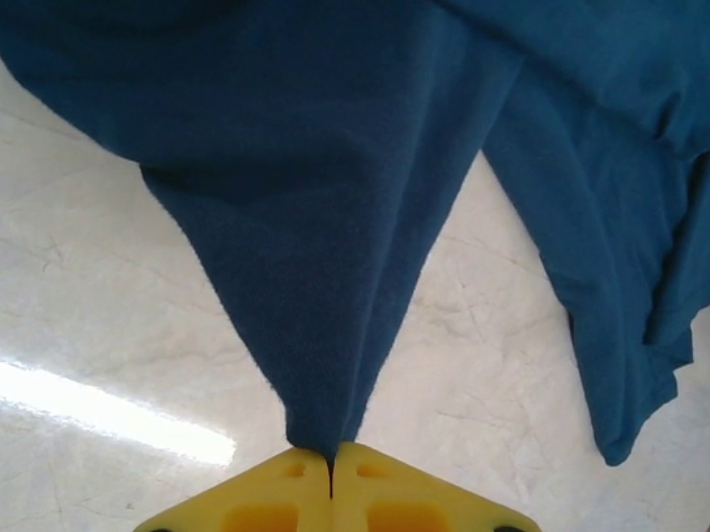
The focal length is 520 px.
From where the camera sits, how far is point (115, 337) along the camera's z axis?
0.190m

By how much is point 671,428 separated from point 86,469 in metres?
0.506

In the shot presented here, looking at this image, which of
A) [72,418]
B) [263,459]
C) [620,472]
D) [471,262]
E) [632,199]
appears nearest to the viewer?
[72,418]

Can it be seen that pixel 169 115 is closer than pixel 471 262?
Yes

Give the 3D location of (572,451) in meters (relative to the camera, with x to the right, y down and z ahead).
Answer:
(0.169, 0.145, 0.403)

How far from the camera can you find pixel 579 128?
0.955ft

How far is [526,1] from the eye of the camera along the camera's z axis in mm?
227

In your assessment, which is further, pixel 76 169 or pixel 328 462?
pixel 76 169

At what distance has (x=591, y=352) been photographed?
0.357 m

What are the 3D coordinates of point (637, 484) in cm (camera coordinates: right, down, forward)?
(26.5, 20.6, 48.8)

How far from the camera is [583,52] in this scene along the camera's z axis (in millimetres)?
254

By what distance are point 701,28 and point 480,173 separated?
6.14 inches

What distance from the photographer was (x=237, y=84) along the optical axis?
178mm

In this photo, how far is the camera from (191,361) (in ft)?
0.687

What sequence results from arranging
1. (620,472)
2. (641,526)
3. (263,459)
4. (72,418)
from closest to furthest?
1. (72,418)
2. (263,459)
3. (620,472)
4. (641,526)

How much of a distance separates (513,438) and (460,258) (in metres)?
0.153

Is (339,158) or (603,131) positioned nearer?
(339,158)

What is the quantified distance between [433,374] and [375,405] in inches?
1.57

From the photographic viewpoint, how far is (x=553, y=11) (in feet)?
0.770

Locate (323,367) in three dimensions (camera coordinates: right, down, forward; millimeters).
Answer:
(-7, 21, 106)

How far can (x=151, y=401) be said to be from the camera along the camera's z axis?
20.4 cm

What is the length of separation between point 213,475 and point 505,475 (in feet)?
0.724

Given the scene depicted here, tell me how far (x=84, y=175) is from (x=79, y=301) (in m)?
0.045
